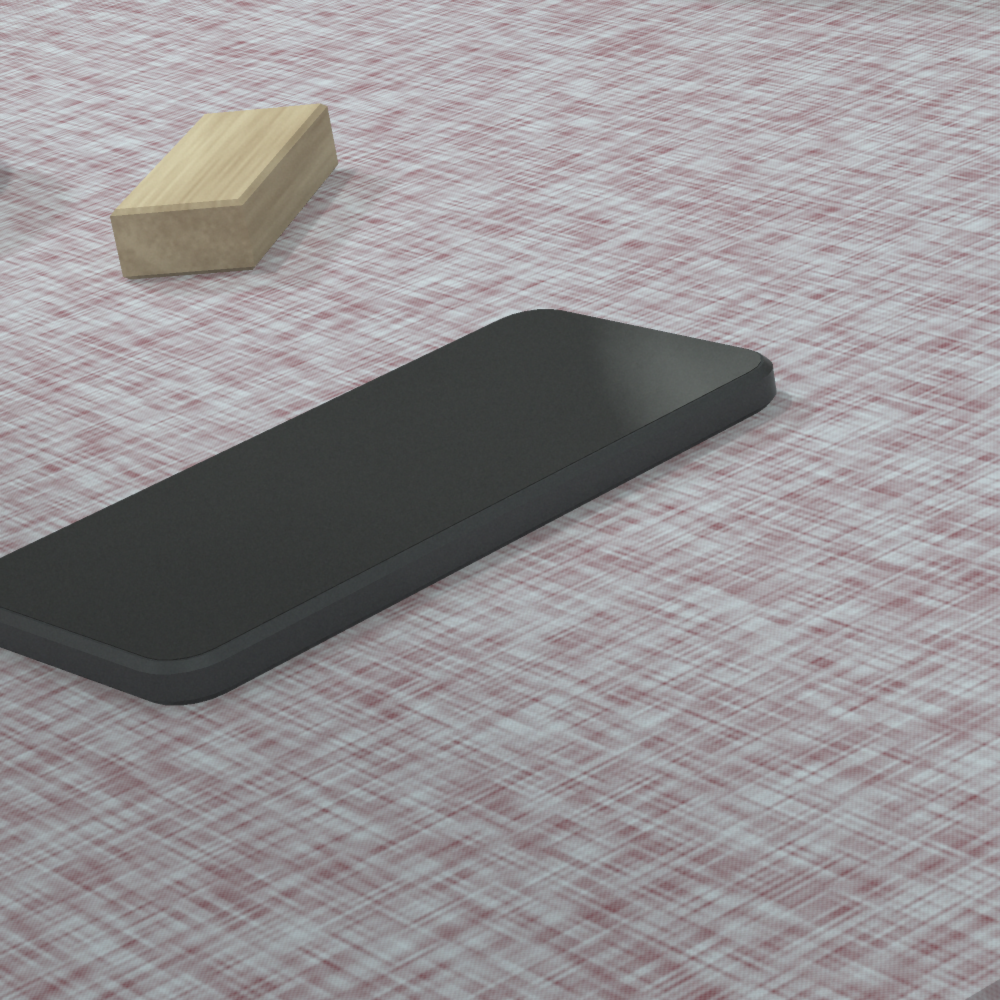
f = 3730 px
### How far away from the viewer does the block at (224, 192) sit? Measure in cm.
Close to 80.9 cm.

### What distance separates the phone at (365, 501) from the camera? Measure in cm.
Estimated at 65.4 cm.

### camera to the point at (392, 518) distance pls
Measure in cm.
Depth: 64.5 cm.

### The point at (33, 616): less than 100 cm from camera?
yes

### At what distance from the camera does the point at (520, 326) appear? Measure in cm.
Around 72.4 cm.

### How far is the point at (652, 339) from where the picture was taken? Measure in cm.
Maybe 70.5 cm.

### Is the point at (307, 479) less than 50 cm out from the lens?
no

